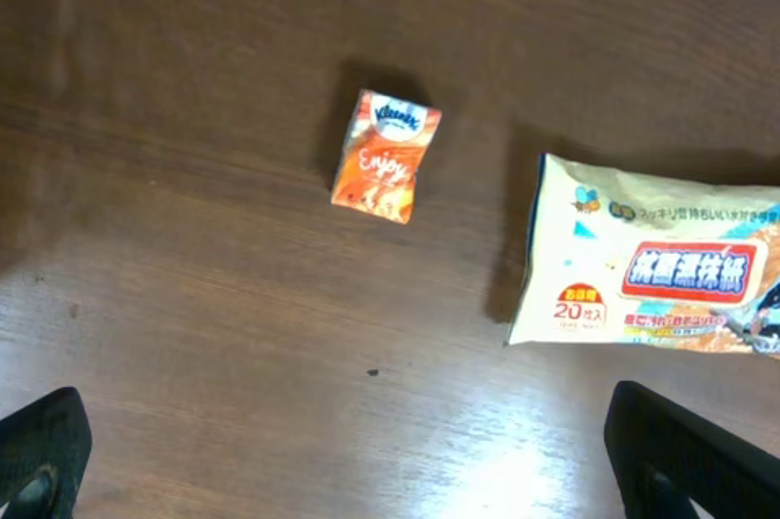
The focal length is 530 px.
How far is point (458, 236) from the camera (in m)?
0.374
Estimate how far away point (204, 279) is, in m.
0.366
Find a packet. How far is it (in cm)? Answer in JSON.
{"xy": [673, 261], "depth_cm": 34.9}
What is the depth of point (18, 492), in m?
0.076
